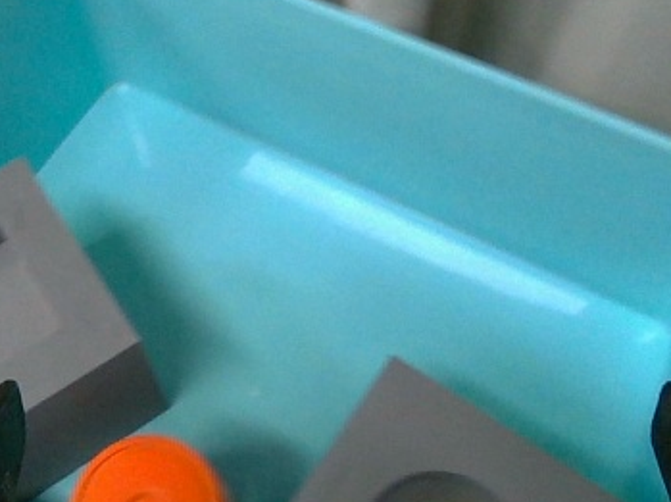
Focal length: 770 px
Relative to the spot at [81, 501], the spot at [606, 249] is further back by 0.112 metres.
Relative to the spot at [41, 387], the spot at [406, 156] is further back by 0.102 metres.
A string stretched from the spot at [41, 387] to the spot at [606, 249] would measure 0.232 metres.
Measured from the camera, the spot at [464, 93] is 0.291 metres away.
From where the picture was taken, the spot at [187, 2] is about 0.319 metres away.
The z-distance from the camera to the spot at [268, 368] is 0.327 metres.
